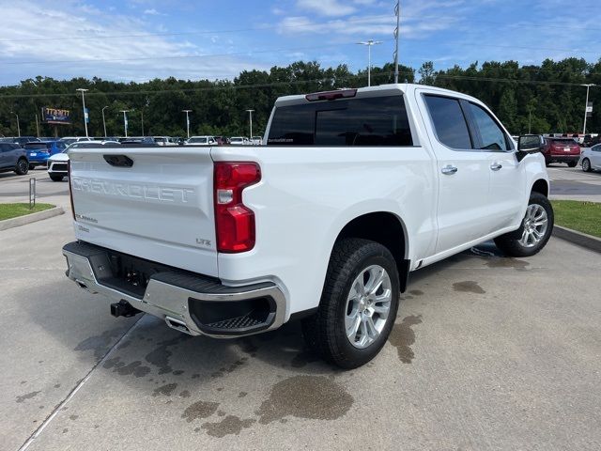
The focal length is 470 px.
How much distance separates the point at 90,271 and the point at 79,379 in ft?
2.53

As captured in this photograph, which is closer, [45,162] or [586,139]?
[45,162]

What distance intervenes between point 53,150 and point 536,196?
29.5 metres

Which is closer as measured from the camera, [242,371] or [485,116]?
[242,371]

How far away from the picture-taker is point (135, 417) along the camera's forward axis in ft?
9.23

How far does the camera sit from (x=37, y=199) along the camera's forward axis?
45.2 feet

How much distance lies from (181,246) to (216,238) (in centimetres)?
35

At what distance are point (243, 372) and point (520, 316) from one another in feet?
8.42

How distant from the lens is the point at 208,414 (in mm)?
2826

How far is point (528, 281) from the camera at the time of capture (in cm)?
520

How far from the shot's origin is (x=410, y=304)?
456cm

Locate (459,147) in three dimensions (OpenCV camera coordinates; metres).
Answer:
(1.49, -0.73, 4.35)

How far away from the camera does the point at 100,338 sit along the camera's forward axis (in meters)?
3.97

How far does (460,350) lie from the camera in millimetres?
3564

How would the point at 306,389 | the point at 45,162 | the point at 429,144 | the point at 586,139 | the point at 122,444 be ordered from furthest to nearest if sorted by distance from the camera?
the point at 586,139
the point at 45,162
the point at 429,144
the point at 306,389
the point at 122,444

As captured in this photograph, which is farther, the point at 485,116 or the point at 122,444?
the point at 485,116

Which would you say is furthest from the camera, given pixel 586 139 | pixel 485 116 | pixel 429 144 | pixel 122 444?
pixel 586 139

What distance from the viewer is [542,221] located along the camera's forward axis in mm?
6195

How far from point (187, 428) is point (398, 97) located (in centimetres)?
300

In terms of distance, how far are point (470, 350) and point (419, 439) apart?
122 centimetres

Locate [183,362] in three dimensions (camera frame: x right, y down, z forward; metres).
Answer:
(-0.88, 1.03, 3.52)

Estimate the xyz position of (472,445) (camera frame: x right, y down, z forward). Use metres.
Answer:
(0.92, 1.18, 2.49)

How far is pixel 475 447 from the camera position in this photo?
2.47m
